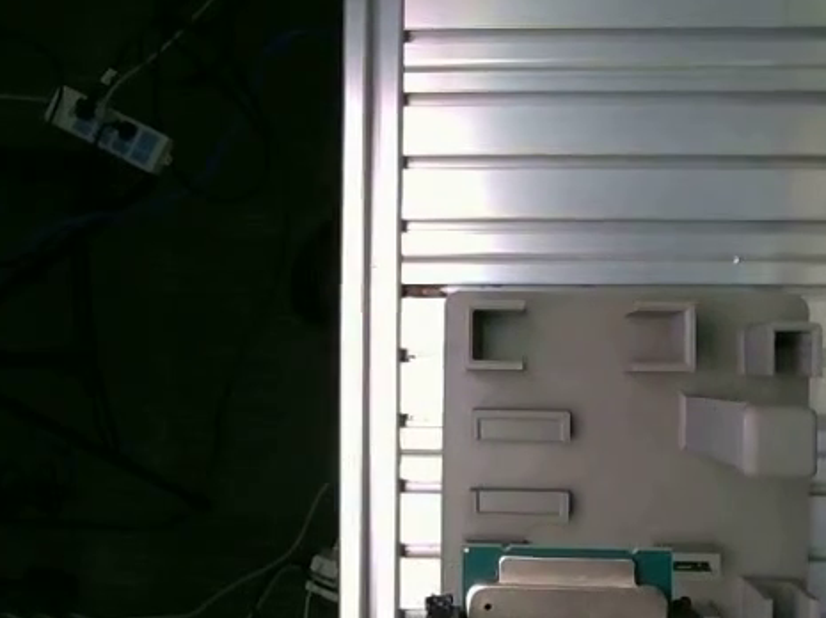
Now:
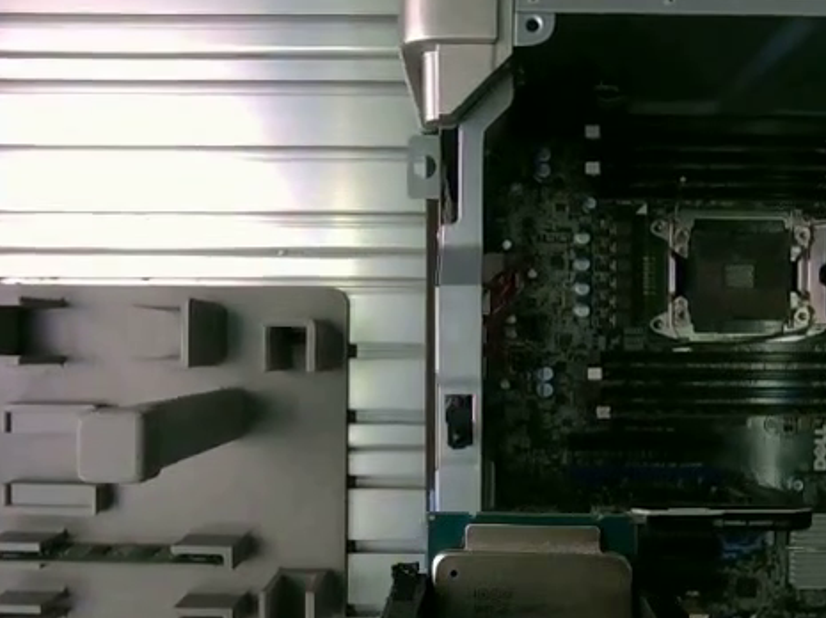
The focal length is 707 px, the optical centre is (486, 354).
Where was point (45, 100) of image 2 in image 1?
[501, 111]
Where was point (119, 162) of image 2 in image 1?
[575, 171]
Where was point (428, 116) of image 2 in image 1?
out of view
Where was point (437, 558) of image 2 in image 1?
on the gripper
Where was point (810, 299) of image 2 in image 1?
out of view
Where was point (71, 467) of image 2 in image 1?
[535, 475]
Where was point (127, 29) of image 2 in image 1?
[582, 41]
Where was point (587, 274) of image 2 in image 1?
out of view
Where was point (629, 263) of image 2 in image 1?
out of view
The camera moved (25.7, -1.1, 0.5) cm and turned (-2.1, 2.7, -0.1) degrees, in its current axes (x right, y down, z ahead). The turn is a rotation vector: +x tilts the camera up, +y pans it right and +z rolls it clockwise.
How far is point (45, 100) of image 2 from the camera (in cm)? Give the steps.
Match in image 1: (501, 111)
Lens distortion: small
Corrected for the turn = (501, 111) rotated by (2.1, -2.7, 0.1) degrees = (468, 82)
Shift in x = 468 - 45 = 423 px
Pixels from centre = 468 - 486 = -18 px
Depth = (focal length · move right - pixels from centre · move ahead) / shift = (707 · 25.7 - (-18) · 0.5) / 423 = (18169.9 - (-9)) / 423 = 18178.9 / 423 = 43.0 cm
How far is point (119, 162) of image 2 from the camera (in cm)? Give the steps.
Match in image 1: (575, 171)
Lens distortion: small
Corrected for the turn = (575, 171) rotated by (2.1, -2.7, 0.1) degrees = (542, 144)
Shift in x = 542 - 119 = 423 px
Pixels from centre = 542 - 486 = 56 px
Depth = (focal length · move right - pixels from centre · move ahead) / shift = (707 · 25.7 - 56 · 0.5) / 423 = (18169.9 - 28) / 423 = 18141.9 / 423 = 42.9 cm
